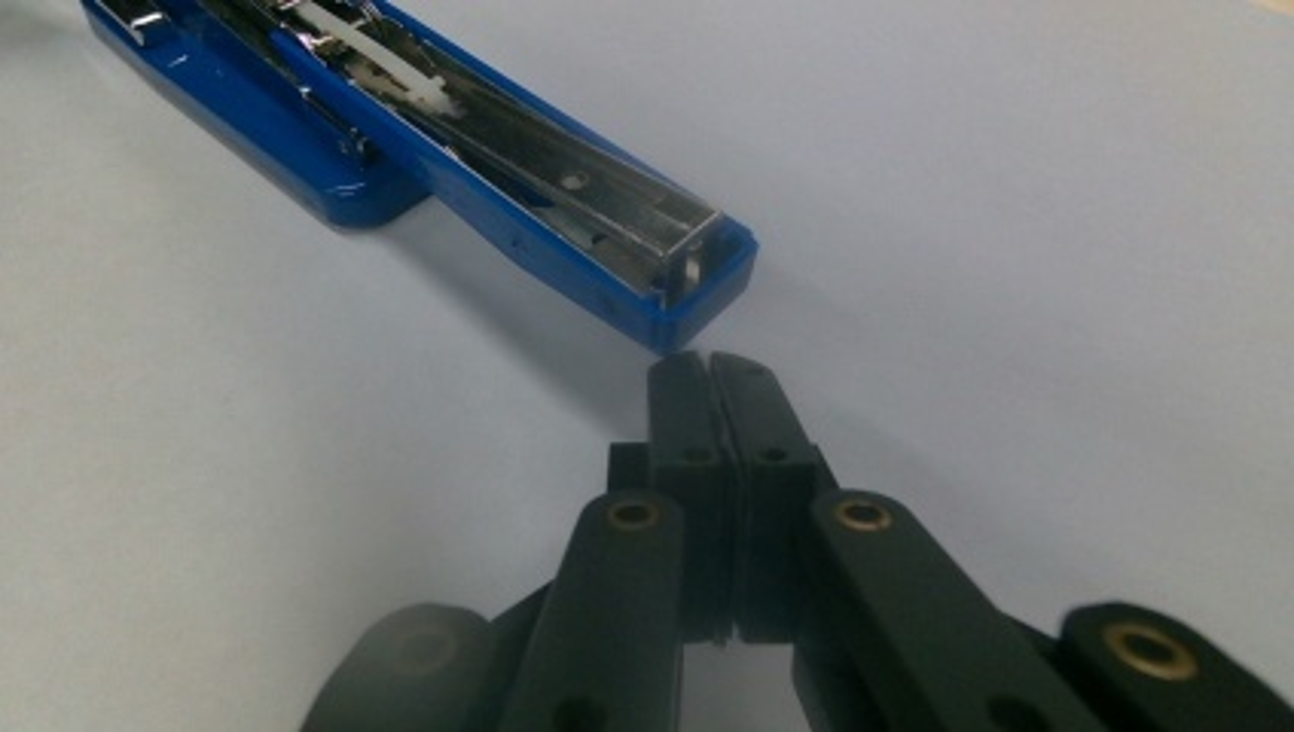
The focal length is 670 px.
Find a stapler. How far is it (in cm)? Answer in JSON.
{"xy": [505, 169], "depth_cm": 11.7}
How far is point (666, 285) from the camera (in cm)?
10.1
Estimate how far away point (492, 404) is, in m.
0.13
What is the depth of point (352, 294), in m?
0.14
